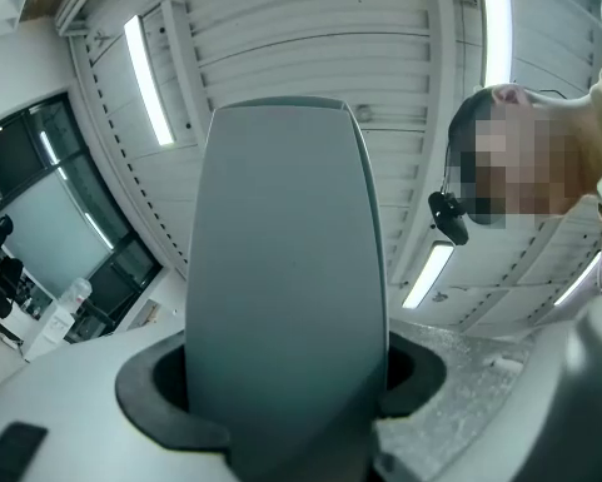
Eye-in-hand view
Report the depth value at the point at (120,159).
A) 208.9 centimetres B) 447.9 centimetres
A

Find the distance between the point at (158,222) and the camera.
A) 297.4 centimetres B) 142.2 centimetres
A

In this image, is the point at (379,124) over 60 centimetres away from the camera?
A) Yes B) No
A

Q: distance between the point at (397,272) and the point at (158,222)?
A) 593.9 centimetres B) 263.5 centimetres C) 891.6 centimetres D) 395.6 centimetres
D

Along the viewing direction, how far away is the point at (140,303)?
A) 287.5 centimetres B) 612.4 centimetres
A

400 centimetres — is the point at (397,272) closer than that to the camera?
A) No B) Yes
B

